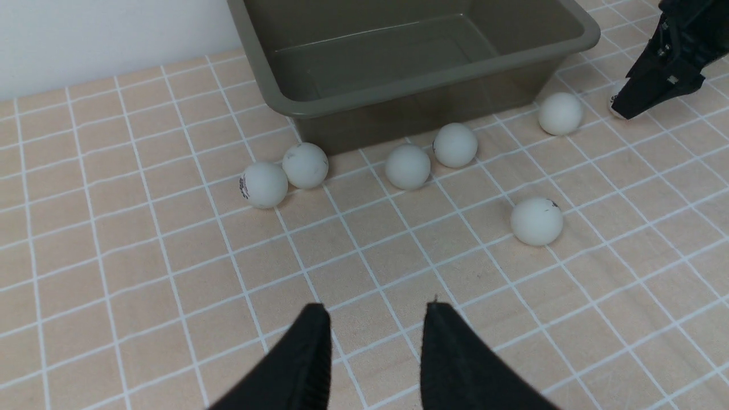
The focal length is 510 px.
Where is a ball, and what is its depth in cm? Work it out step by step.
Position in the image: (537, 222)
Endpoints: (510, 222), (562, 222)
Apparent span = 562 - 510 = 52 px
True span ≈ 3.9 cm
Depth = focal length * true span / apparent span = 510 * 3.9 / 52 = 38.2 cm
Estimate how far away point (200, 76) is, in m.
0.545
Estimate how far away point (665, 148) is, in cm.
49.7
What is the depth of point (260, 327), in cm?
38.0
